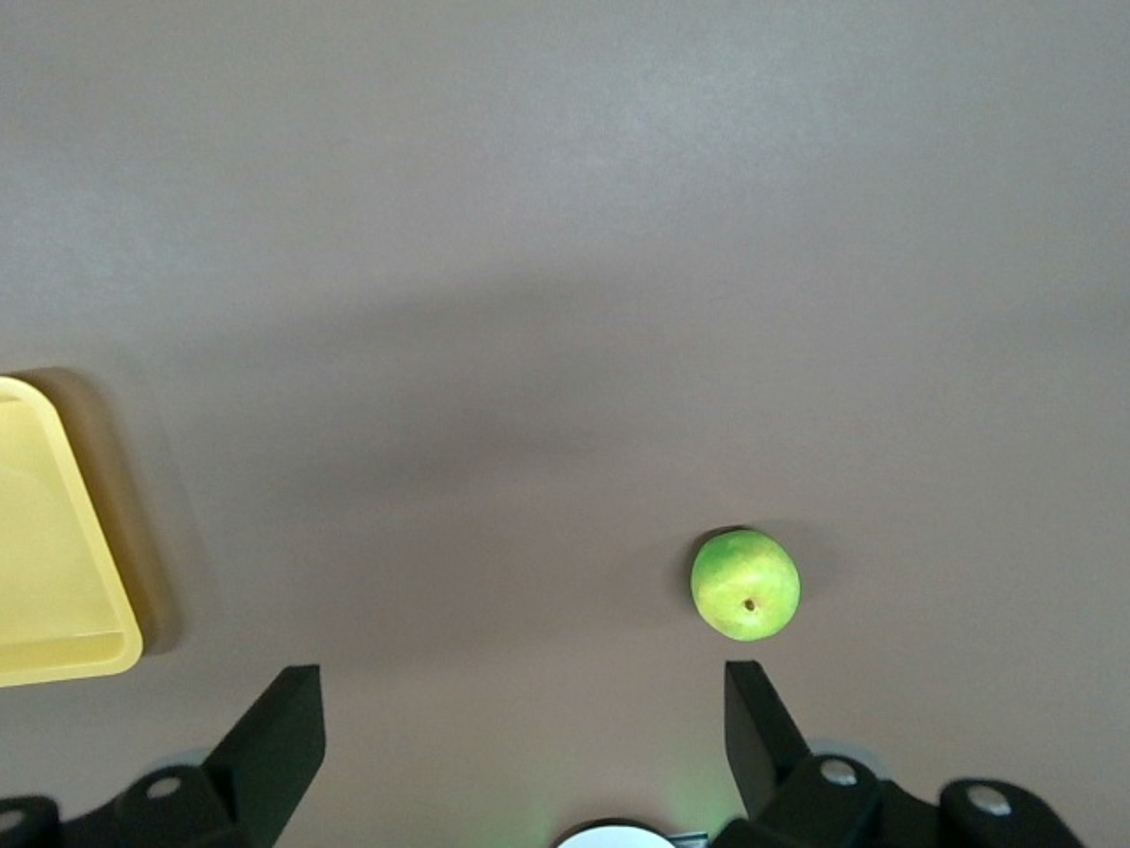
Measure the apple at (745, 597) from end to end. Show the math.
Actual size ~ 8.4 cm
Edges: (745, 529), (745, 640)
Size in pixels = 640 - 529 = 111 px
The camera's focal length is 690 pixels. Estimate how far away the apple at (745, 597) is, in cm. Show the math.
Depth = focal length * actual size / size in pixels = 690 * 8.4 / 111 = 52.2 cm
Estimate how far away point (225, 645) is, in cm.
60.6
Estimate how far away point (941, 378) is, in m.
0.520
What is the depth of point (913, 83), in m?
0.455
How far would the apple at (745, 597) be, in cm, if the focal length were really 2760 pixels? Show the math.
Depth = focal length * actual size / size in pixels = 2760 * 8.4 / 111 = 208.9 cm
